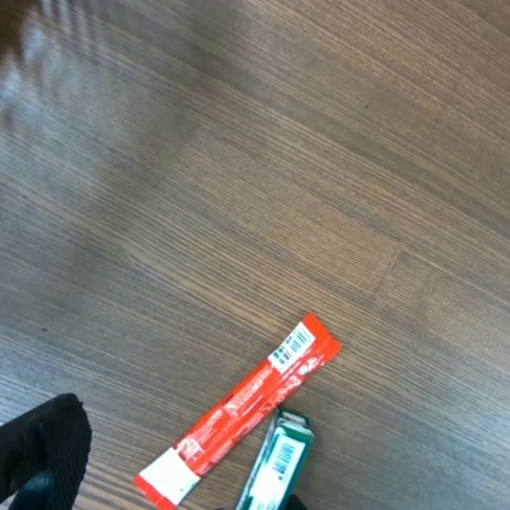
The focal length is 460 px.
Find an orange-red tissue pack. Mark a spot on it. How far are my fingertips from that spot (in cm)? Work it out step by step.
Where the fingertips would meet: pixel (313, 419), depth ≈ 9.5 cm
Orange-red tissue pack: pixel (309, 347), depth ≈ 31.6 cm
Forward = object depth - fingertip depth = 31.6 - 9.5 = 22.1 cm
Right of the fingertips ≈ -0.5 cm
Down from the fingertips ≈ 2.9 cm
Straight-line distance = √(forward² + right² + down²) = √(22.1² + (-0.5)² + 2.9²) = 22.3 cm
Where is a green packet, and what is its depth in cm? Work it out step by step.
Pixel: (291, 437)
Edge pixels: (257, 457), (298, 474)
Size in pixels = √((298 - 257)² + (474 - 457)²) = 44 px
Actual size ≈ 2.7 cm
Depth = focal length · actual size / size in pixels = 460 · 2.7 / 44 = 28.2 cm
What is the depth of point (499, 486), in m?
0.353
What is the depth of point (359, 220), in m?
0.328
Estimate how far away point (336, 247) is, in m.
0.325
